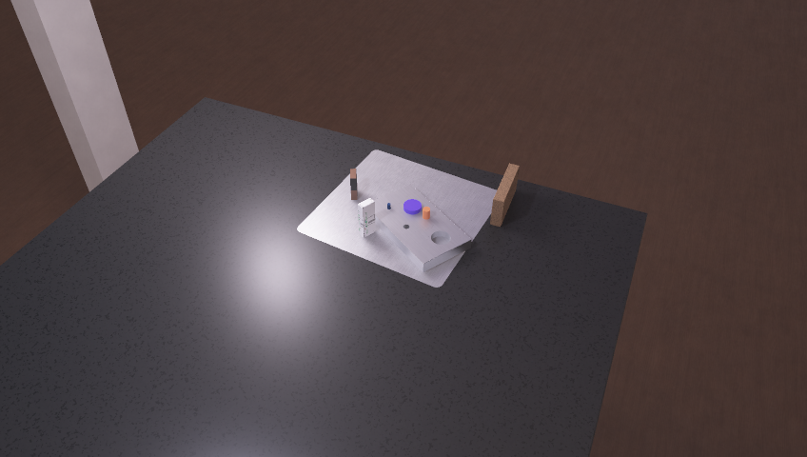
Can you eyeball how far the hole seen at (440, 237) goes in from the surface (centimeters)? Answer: 1.3
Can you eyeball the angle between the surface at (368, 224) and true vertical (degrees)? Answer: 0
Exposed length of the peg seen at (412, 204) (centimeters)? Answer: 0.9
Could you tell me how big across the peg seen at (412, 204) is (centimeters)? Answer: 3.2
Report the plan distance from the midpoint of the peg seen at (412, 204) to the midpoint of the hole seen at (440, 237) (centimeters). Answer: 8.9
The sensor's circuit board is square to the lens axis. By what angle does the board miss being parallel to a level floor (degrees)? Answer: 47
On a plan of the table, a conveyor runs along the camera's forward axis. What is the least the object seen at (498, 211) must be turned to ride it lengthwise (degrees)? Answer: 21
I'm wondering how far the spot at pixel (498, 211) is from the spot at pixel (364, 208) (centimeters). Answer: 23.8
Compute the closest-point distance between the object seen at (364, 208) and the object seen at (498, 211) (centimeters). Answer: 20.6
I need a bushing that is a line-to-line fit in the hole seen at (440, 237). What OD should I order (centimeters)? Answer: 3.4
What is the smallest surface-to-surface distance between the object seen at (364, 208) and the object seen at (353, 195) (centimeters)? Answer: 8.1
